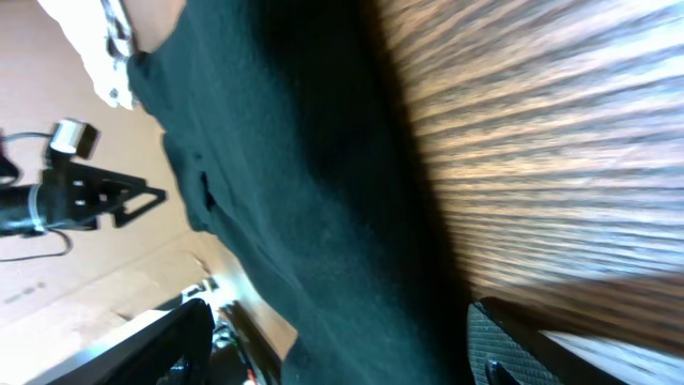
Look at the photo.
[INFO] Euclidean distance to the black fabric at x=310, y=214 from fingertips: 30 millimetres
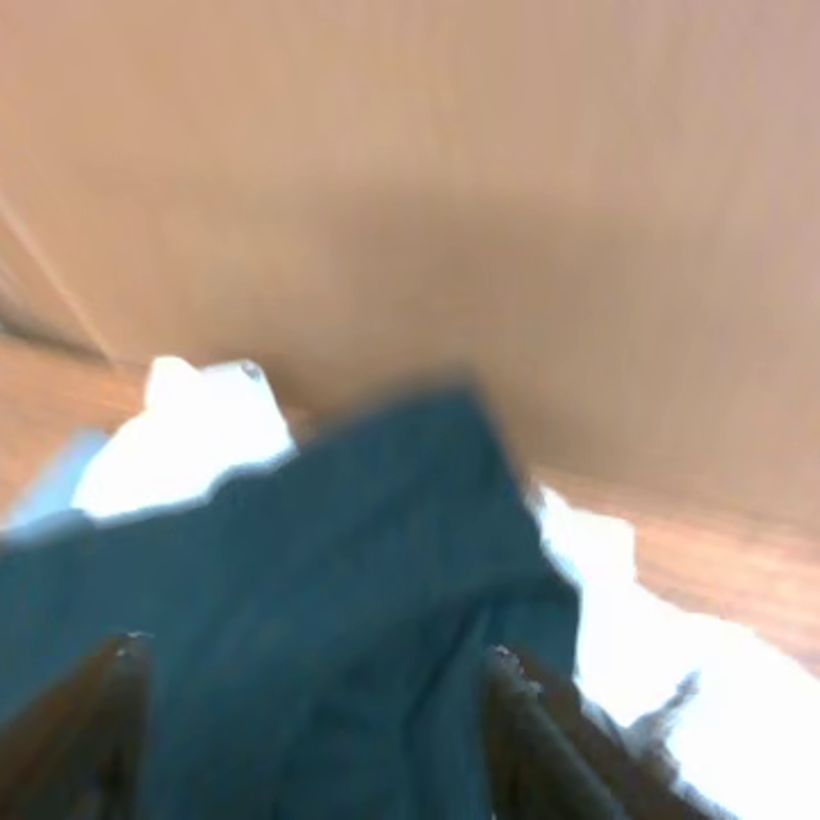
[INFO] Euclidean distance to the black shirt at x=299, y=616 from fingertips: 118 millimetres
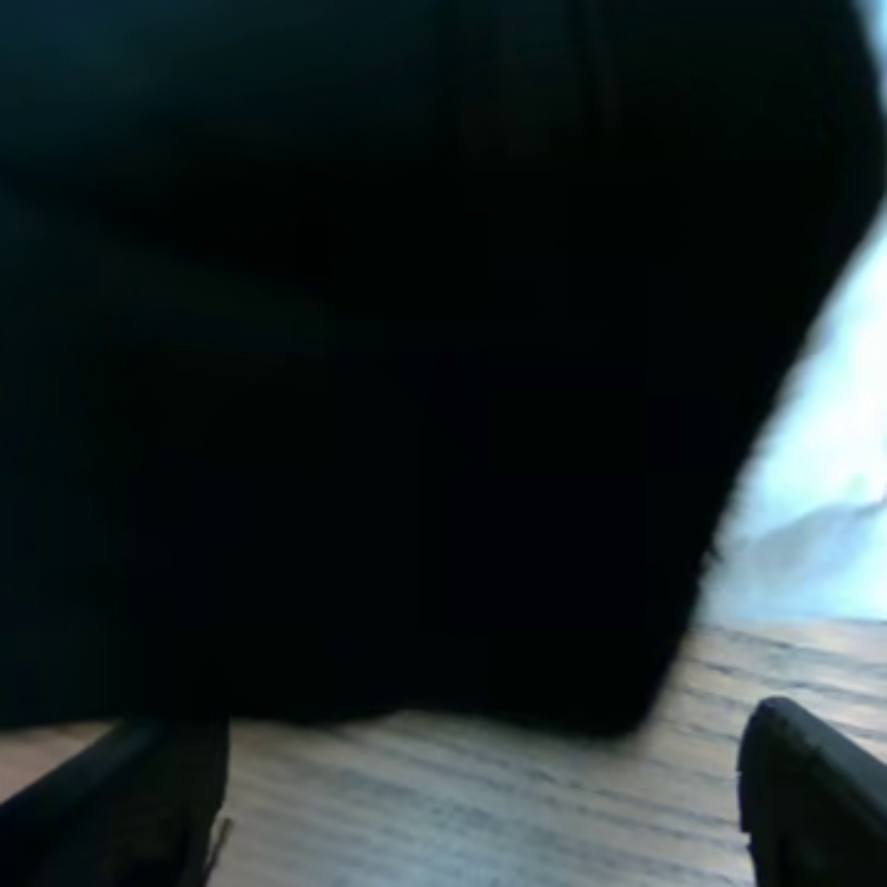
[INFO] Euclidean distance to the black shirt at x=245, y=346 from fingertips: 99 millimetres
